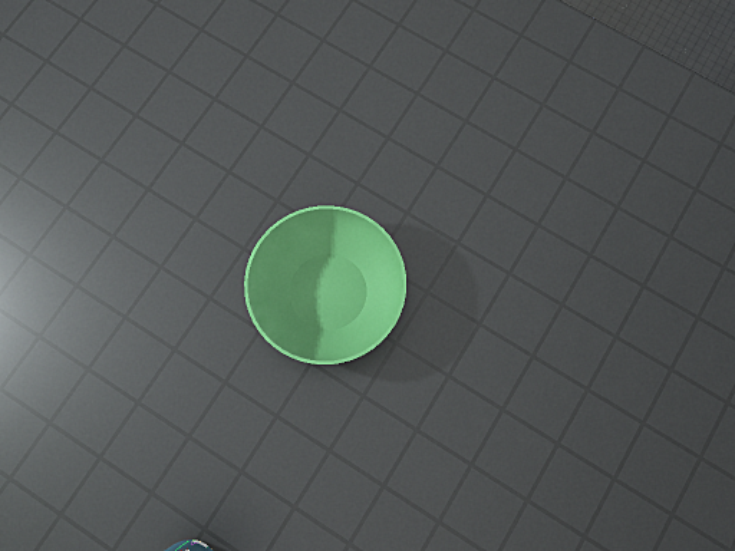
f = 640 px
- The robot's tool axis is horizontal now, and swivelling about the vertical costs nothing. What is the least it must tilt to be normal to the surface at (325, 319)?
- around 90°
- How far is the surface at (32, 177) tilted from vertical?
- around 90°
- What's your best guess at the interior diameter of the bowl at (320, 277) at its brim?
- around 5.2 inches
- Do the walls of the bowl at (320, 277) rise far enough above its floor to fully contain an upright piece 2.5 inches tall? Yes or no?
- no
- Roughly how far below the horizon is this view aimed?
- around 78°
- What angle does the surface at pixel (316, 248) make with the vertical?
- around 61°
